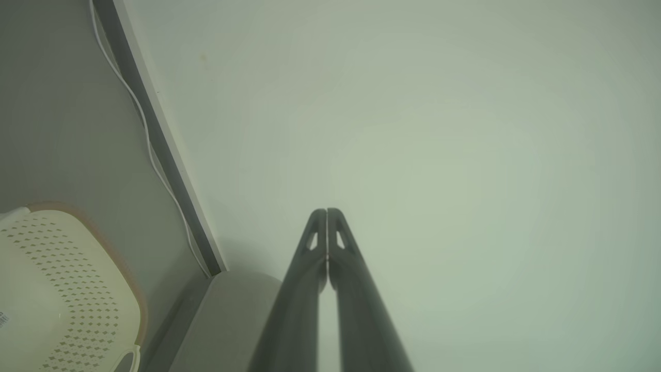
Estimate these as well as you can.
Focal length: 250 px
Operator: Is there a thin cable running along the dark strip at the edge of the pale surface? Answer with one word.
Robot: Yes
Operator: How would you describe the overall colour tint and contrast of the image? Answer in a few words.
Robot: Hazy, low contrast, greenish tint
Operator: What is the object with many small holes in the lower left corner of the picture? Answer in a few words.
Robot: A cream plastic basket
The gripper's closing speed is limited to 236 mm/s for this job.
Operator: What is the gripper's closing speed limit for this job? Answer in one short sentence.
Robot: The closing speed limit is 236 mm/s.
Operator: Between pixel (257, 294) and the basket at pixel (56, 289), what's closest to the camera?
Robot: The basket at pixel (56, 289)
